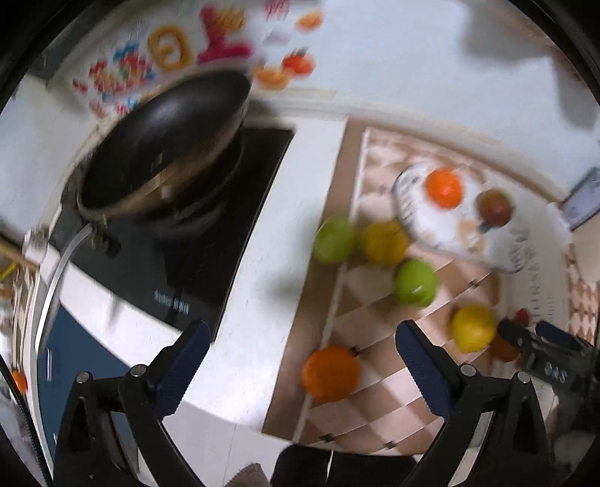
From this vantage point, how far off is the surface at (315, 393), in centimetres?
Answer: Its depth is about 19.8 centimetres.
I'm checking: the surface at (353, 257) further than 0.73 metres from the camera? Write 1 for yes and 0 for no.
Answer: 0
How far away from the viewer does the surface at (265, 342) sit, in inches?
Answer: I'd say 10.2 inches.
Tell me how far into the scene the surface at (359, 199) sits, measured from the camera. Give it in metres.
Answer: It's 0.323 metres away.
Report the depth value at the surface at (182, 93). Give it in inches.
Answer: 11.9 inches, roughly.
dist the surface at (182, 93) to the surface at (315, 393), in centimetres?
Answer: About 50.0 centimetres, straight-line.
